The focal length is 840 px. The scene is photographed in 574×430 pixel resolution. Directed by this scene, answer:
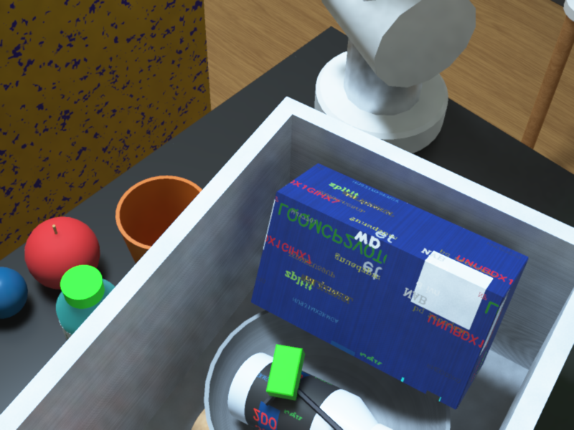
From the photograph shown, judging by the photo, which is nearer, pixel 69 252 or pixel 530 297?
pixel 530 297

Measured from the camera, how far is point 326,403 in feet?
1.801

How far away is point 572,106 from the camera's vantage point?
1905mm

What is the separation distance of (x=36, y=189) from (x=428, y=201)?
2.099 feet

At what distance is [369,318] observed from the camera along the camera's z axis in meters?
0.577

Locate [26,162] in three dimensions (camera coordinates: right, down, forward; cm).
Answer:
(-32.4, -6.5, 104.3)

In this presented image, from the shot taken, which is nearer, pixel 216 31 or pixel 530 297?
pixel 530 297

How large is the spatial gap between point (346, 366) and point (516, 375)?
0.145m

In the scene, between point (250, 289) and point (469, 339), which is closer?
point (469, 339)

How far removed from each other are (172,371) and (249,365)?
91 millimetres

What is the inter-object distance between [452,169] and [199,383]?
329 millimetres

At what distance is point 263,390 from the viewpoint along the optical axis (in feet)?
1.868

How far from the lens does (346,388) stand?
0.642 meters

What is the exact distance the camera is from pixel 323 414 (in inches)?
21.27

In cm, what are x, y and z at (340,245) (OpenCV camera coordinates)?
(3.6, 2.1, 56.7)

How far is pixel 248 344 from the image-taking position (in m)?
0.631

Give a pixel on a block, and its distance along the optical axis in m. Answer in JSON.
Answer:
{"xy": [285, 372], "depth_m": 0.548}

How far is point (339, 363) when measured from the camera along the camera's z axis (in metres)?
0.651
